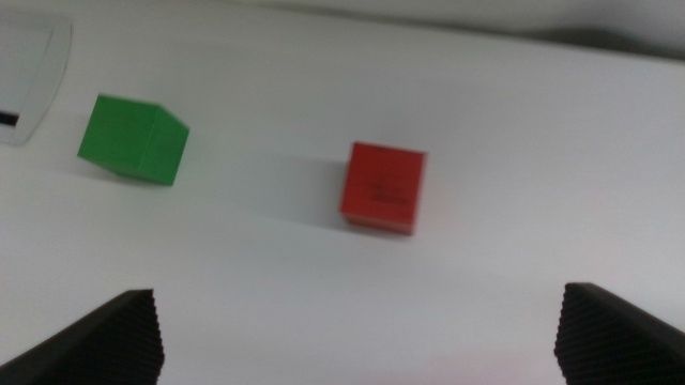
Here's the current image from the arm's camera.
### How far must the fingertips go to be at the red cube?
0.201 m

